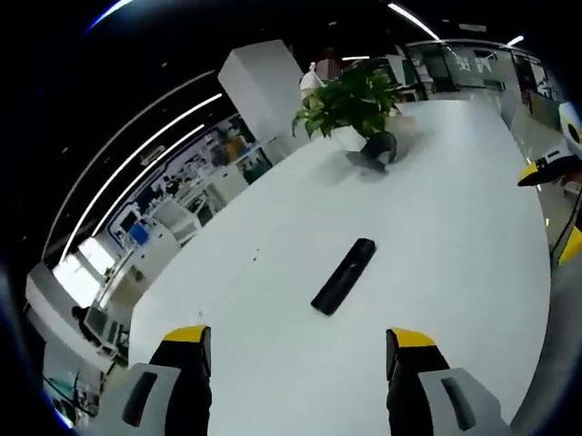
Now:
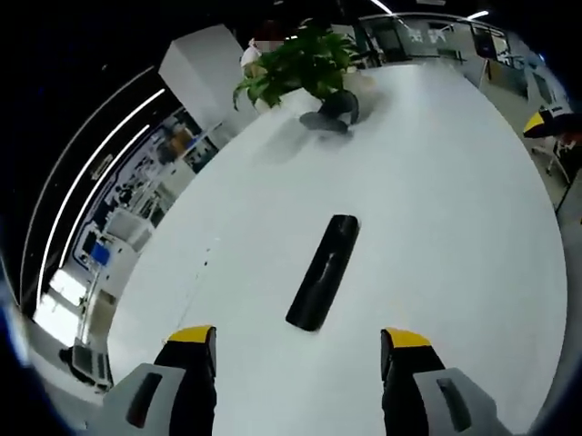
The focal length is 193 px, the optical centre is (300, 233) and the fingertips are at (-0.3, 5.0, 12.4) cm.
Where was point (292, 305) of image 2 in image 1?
[317, 295]
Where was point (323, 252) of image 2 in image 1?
[346, 262]
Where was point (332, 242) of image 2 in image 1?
[354, 257]
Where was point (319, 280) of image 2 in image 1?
[340, 280]
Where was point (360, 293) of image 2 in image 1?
[367, 294]
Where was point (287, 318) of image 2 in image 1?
[312, 302]
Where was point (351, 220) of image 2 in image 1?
[370, 243]
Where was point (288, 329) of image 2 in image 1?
[310, 312]
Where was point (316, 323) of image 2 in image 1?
[332, 309]
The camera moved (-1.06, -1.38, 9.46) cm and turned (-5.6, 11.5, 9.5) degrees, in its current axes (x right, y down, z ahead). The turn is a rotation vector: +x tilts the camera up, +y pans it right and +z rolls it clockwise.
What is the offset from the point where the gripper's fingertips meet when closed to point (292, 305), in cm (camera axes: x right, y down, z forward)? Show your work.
Same point in image 1: (317, 295)
Lens distortion: small
Corrected for the turn = (317, 295) rotated by (5.6, -11.5, -9.5) degrees = (287, 274)
Parallax in y = 274 - 305 = -31 px
Pixels from centre = 274 - 233 = 41 px
Depth = (focal length * move down - pixels from centre * move ahead) / parallax = (193 * (-1.38) - 41 * 9.46) / (-31) = (-266.34 - 387.86) / (-31) = -654.2 / (-31) = 21.1 cm
Right of the camera ≈ -1.0 cm
Down from the camera ≈ 8.3 cm
Offset = (right, down, depth) - fingertips = (-1.0, 8.3, 21.1) - (-0.3, 5.0, 12.4) = (-0.7, 3.3, 8.7) cm
Between the fingers? no
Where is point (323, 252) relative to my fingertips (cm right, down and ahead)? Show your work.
Same point in image 1: (346, 262)
Lens distortion: too large to triangulate
Estimated depth ≈ 23.1 cm
Right of the camera = (x - centre x) * depth / focal length = (323 - 300) * 23.1 / 193 = 2.8 cm
Down from the camera = (y - centre y) * depth / focal length = (252 - 233) * 23.1 / 193 = 2.3 cm
Offset = (right, down, depth) - fingertips = (2.8, 2.3, 23.1) - (-0.3, 5.0, 12.4) = (3.1, -2.7, 10.7) cm
Between the fingers? no
